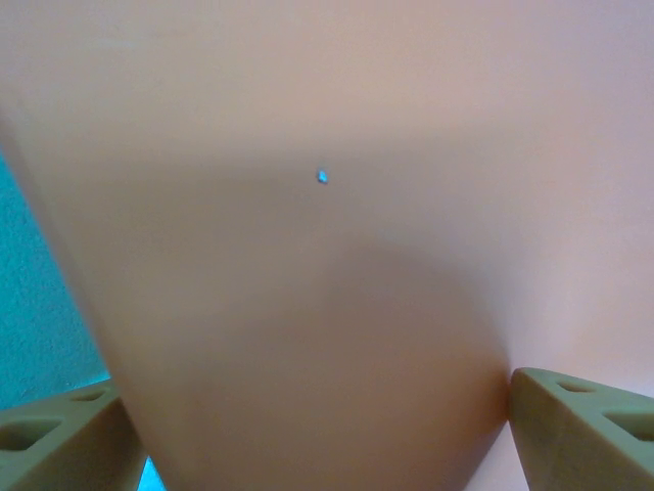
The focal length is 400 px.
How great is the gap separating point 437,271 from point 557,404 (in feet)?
0.108

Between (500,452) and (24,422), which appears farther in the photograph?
(500,452)

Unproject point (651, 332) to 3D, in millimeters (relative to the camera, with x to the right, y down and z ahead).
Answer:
(96, 26, 115)

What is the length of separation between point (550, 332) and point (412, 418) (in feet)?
0.139

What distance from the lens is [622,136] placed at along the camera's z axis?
0.337 ft

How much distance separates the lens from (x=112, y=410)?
78mm

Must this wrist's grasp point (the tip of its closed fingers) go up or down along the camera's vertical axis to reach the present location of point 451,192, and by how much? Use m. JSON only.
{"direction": "up", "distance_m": 0.045}

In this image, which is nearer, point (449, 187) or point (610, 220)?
point (449, 187)

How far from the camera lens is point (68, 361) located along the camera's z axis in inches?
3.95

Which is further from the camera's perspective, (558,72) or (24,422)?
(558,72)

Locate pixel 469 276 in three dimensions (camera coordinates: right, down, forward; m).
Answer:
(0.032, 0.007, 0.088)

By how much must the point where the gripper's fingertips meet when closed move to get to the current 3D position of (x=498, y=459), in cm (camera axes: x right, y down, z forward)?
(4.4, 2.1, 0.6)

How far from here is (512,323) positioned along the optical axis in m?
0.094

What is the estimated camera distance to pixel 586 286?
103 millimetres

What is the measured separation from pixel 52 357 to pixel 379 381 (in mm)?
81

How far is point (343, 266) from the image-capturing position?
0.079 meters

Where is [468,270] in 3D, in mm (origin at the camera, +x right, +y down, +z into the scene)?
(32, 6, 88)

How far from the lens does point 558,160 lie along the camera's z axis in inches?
3.76

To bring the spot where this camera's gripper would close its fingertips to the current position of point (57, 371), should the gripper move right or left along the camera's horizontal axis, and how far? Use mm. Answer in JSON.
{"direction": "left", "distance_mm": 68}

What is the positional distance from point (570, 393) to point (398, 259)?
0.042m

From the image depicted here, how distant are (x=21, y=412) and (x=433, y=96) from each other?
100 millimetres

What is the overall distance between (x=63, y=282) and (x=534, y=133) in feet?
0.386

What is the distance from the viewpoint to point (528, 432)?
0.084m

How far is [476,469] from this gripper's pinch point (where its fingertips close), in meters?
0.042

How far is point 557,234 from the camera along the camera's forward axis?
9.8 centimetres
